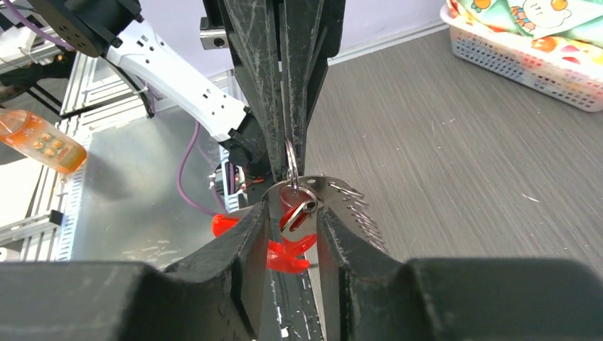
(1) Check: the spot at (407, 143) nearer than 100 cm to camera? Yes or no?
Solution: Yes
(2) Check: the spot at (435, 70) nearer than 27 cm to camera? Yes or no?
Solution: No
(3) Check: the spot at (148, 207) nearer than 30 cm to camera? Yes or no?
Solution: No
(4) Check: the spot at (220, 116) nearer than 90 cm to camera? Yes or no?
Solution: Yes
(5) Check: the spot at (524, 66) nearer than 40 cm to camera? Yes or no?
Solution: No
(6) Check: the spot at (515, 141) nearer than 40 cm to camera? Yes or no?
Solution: No
